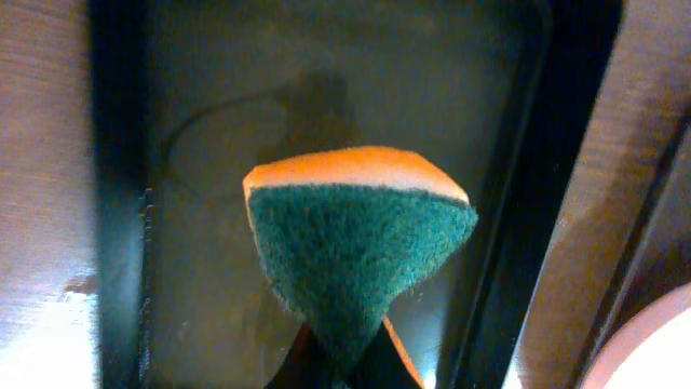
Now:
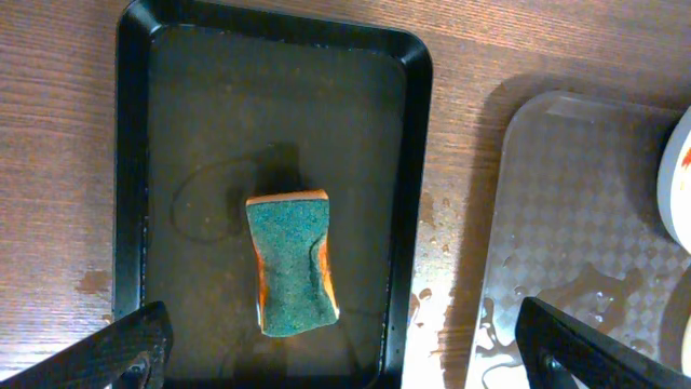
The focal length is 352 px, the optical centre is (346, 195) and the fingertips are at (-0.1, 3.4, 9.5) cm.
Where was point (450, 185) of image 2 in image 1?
[579, 194]
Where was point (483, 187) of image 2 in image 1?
[625, 201]
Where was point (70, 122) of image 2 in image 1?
[44, 64]
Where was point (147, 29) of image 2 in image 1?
out of view
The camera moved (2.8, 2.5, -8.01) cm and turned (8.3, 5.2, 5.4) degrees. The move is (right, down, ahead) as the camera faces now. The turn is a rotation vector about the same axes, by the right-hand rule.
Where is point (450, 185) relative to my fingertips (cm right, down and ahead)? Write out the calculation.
Same point in image 1: (579, 194)
Lens distortion: small
Without the rotation = (579, 194) rotated by (-8.3, -5.2, -5.4) degrees = (538, 224)
Disparity in x = 538 − 450 = 88 px
Pixels from centre = 538 − 346 = 192 px
Depth = (focal length × move right − pixels from centre × move ahead) ÷ disparity = (352 × 2.8 − 192 × (-8.01)) ÷ 88 = (985.6 − (-1537.92)) ÷ 88 = 2523.52 ÷ 88 = 28.7 cm
Right of the camera = (x − centre x) × depth ÷ focal length = (450 − 346) × 28.7 ÷ 352 = 8.5 cm
Down from the camera = (y − centre y) × depth ÷ focal length = (185 − 195) × 28.7 ÷ 352 = -0.8 cm
From the fingertips = (right, down, depth) − fingertips = (8.5, -0.8, 28.7) − (-0.1, 3.4, 9.5) = (8.6, -4.2, 19.2) cm
If I closed now, would that point be between the fingertips? no
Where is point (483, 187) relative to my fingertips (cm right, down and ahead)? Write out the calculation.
Same point in image 1: (625, 201)
Lens distortion: small
Without the rotation = (625, 201) rotated by (-8.3, -5.2, -5.4) degrees = (580, 227)
Disparity in x = 580 − 483 = 97 px
Pixels from centre = 580 − 346 = 234 px
Depth = (focal length × move right − pixels from centre × move ahead) ÷ disparity = (352 × 2.8 − 234 × (-8.01)) ÷ 97 = (985.6 − (-1874.34)) ÷ 97 = 2859.94 ÷ 97 = 29.5 cm
Right of the camera = (x − centre x) × depth ÷ focal length = (483 − 346) × 29.5 ÷ 352 = 11.5 cm
Down from the camera = (y − centre y) × depth ÷ focal length = (187 − 195) × 29.5 ÷ 352 = -0.7 cm
From the fingertips = (right, down, depth) − fingertips = (11.5, -0.7, 29.5) − (-0.1, 3.4, 9.5) = (11.6, -4.1, 20.0) cm
If I closed now, would that point be between the fingertips? no
